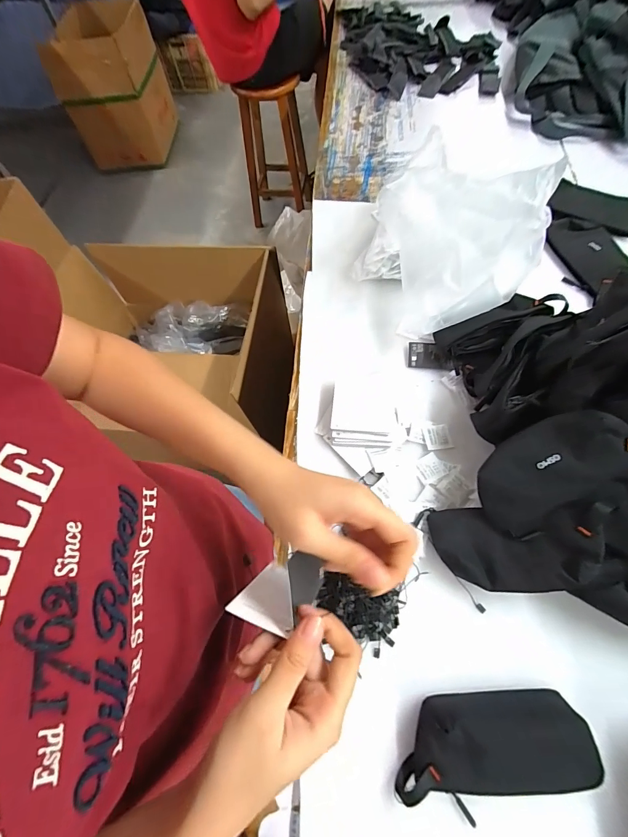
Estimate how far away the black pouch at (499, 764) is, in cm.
38.6
